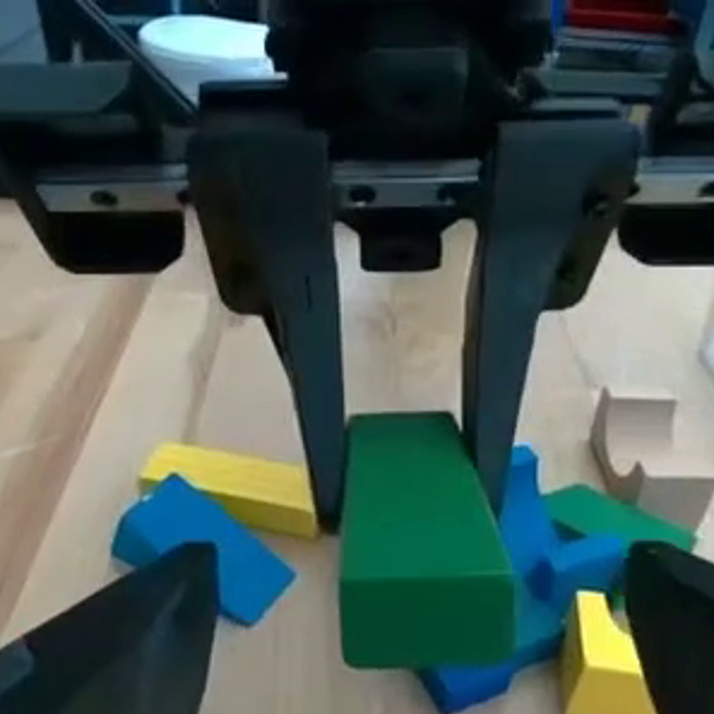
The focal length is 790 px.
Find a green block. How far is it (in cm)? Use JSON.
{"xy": [426, 575], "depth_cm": 10.8}
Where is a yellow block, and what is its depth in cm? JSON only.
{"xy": [609, 700], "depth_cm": 23.5}
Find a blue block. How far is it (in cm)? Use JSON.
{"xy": [176, 518], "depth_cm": 28.0}
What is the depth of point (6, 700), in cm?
6.3
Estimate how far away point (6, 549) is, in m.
0.294
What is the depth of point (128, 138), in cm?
17.0
